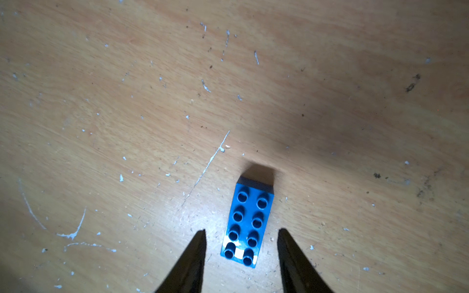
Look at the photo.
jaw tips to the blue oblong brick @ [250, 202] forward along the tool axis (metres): 0.035
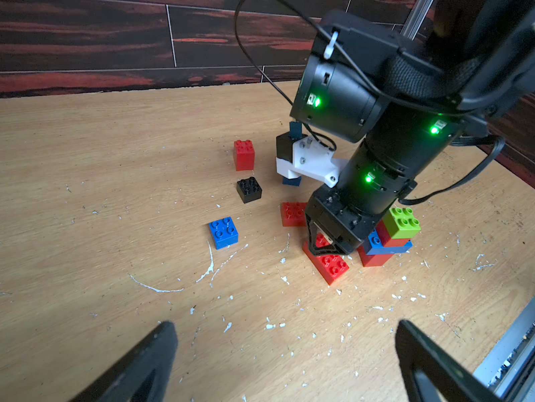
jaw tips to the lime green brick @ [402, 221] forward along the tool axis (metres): 0.173
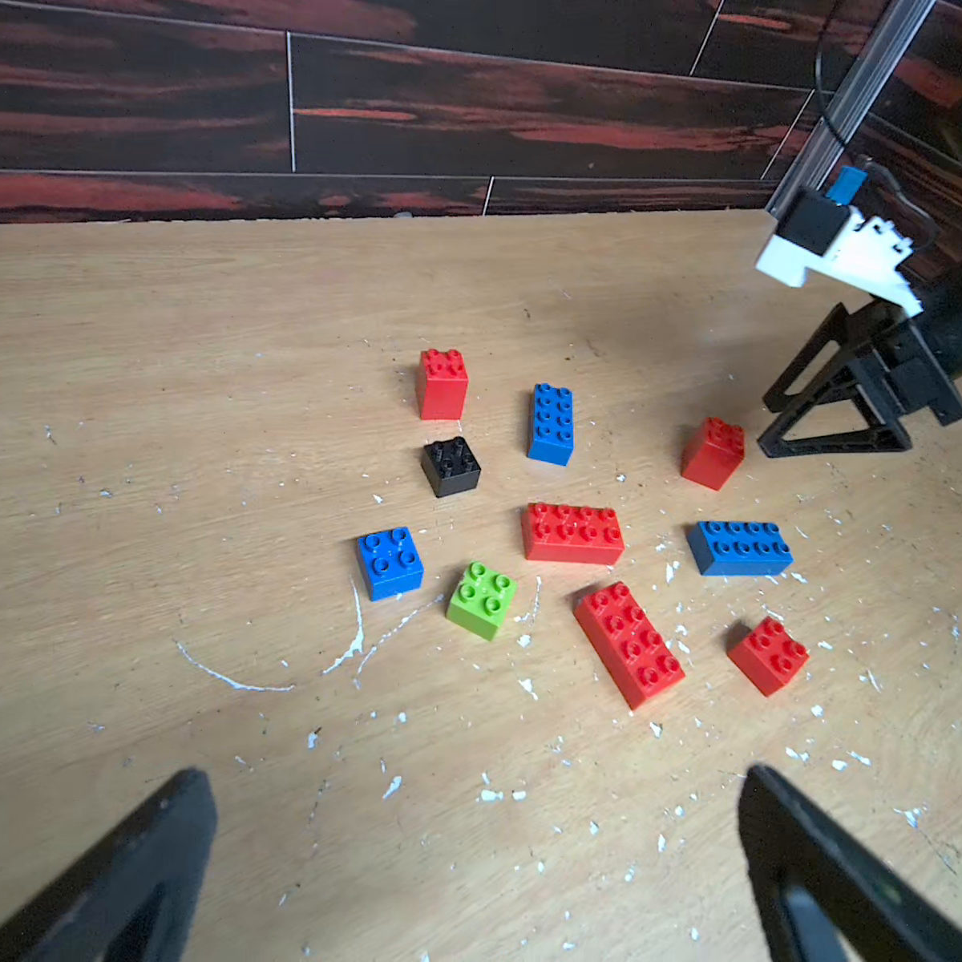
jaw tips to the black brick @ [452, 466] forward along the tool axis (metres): 0.270
